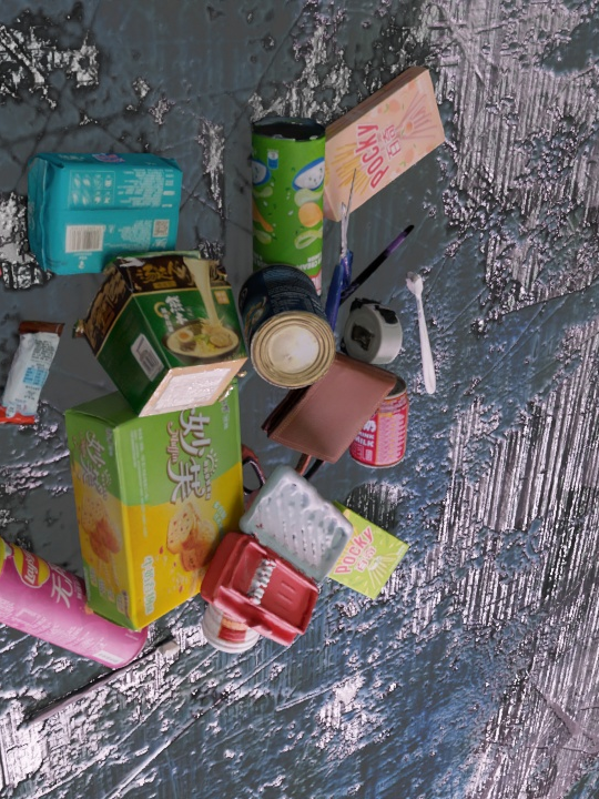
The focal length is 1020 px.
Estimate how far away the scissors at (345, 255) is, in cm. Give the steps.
Edges: (355, 171), (331, 329)
Real size across the line of sight ~ 15.7 cm
Size in pixels = sqrt((355 - 331)**2 + (329 - 171)**2) = 160 px
Depth = focal length * real size / size in pixels = 1020 * 15.7 / 160 = 100.1 cm
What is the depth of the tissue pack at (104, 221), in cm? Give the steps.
Edges: (27, 211), (179, 211)
Real size across the line of sight ~ 12.7 cm
Size in pixels = 179 - 27 = 152 px
Depth = focal length * real size / size in pixels = 1020 * 12.7 / 152 = 85.2 cm
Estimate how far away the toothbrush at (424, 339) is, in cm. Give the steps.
Edges: (413, 272), (429, 393)
Real size across the line of sight ~ 14.3 cm
Size in pixels = sqrt((429 - 413)**2 + (393 - 272)**2) = 122 px
Depth = focal length * real size / size in pixels = 1020 * 14.3 / 122 = 119.6 cm
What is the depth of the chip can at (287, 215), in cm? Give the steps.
Edges: (320, 124), (317, 293)
Real size across the line of sight ~ 16.2 cm
Size in pixels = sqrt((320 - 317)**2 + (293 - 124)**2) = 169 px
Depth = focal length * real size / size in pixels = 1020 * 16.2 / 169 = 97.8 cm
